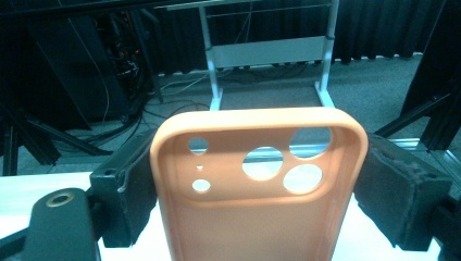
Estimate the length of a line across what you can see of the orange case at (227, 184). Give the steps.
Actual size ≈ 7.1 cm
Opposite edges: (156, 184), (353, 184)
Apparent size = 353 − 156 = 197 px
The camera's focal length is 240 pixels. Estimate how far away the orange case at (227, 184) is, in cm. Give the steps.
Distance = focal length × actual size / apparent size = 240 × 7.1 / 197 = 8.6 cm
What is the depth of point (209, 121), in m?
0.074
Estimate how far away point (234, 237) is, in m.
0.099
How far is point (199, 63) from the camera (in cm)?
209.2
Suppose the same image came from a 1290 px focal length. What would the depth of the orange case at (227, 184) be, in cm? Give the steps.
Distance = focal length × actual size / apparent size = 1290 × 7.1 / 197 = 46.5 cm
